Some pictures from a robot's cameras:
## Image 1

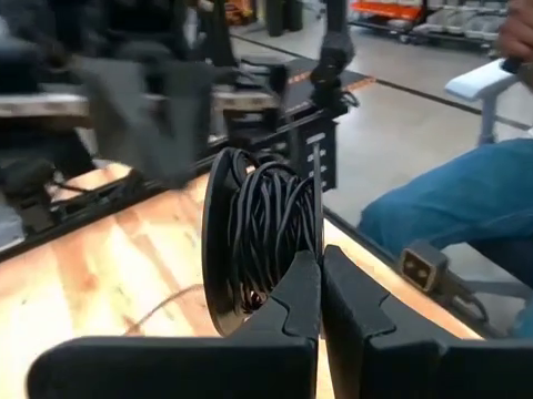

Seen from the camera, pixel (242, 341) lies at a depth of 3 cm.
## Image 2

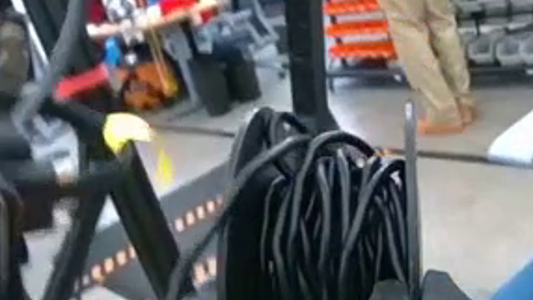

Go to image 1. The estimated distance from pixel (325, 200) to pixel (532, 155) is 111 cm.
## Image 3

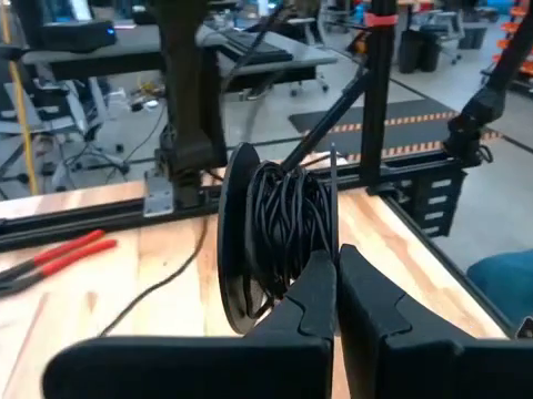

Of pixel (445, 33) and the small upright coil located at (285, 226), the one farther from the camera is pixel (445, 33).
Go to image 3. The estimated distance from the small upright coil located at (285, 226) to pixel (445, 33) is 521 cm.
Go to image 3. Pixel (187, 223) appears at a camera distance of 69 cm.
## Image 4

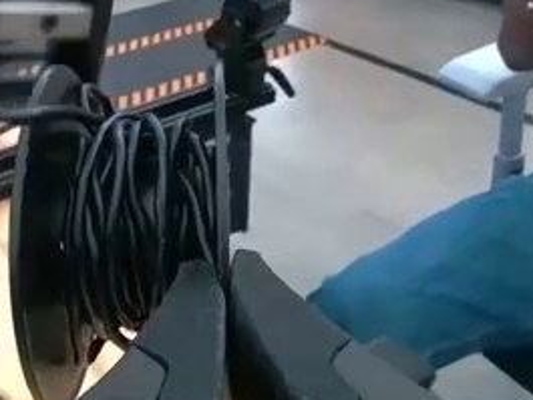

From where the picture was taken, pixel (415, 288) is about 79 cm away.
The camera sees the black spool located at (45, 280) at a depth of 13 cm.
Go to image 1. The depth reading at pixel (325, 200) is 181 cm.
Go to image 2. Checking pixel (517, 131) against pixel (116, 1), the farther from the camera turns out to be pixel (116, 1).
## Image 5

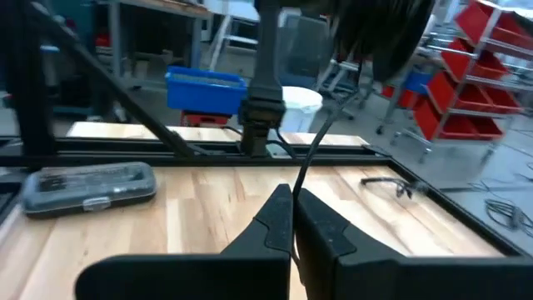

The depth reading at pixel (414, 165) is 272 cm.
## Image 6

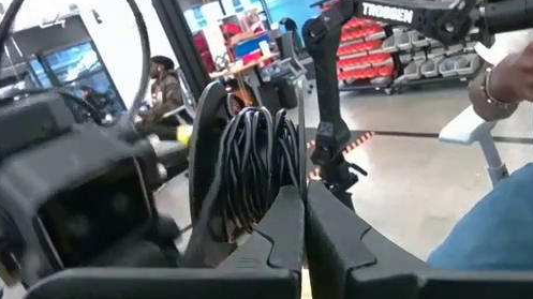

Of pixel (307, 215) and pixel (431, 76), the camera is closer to pixel (307, 215).
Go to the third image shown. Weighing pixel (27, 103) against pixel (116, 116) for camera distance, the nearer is pixel (27, 103).
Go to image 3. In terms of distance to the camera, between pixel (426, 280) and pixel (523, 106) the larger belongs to pixel (523, 106).
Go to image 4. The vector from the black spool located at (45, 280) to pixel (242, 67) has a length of 75 cm.
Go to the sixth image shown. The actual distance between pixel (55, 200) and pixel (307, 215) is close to 12 cm.
